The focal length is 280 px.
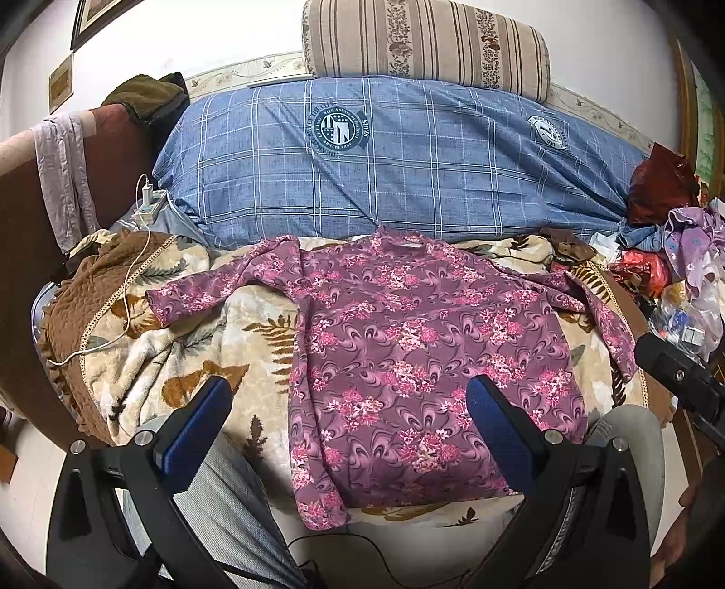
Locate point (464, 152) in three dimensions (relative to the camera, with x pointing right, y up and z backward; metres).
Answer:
(0.283, 0.350, -0.572)

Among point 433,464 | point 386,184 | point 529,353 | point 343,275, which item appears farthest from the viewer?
point 386,184

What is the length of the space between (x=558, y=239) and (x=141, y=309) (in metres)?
0.912

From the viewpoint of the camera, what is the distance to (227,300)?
46.1 cm

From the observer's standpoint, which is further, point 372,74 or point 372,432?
point 372,74

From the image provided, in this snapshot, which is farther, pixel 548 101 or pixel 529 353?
pixel 548 101

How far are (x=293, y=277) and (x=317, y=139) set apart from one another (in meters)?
0.355

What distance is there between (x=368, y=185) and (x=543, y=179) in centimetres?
46.9

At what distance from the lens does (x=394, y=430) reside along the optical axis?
0.302m

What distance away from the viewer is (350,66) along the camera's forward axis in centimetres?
56.8

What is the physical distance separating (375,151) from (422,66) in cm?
31.7

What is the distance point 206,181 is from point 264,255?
0.308m

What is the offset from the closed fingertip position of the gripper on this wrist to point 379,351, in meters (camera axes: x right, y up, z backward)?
(0.043, -0.040, -0.249)

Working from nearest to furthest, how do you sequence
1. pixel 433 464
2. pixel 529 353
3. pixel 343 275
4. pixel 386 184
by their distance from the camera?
pixel 433 464
pixel 529 353
pixel 343 275
pixel 386 184

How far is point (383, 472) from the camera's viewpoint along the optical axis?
27.7 cm

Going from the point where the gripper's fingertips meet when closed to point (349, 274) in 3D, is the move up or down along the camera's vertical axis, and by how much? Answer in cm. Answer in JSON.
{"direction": "up", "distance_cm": 7.7}

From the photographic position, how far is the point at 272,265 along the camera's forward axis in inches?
19.75

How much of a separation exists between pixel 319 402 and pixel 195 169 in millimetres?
649

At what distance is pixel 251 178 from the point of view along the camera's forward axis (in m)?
0.620

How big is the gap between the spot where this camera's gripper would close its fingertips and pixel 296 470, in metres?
0.218

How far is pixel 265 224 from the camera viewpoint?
65.0 cm

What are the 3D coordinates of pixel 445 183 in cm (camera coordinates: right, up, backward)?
(23.2, 27.0, -60.0)

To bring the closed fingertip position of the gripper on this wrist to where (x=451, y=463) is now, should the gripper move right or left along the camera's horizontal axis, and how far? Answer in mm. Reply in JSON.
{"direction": "right", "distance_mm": 124}

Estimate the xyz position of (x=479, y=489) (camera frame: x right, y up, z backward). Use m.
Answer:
(0.170, -0.248, -0.268)

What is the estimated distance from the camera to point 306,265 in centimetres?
56.0

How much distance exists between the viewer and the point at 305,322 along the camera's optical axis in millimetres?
395

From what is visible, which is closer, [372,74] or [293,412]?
[293,412]
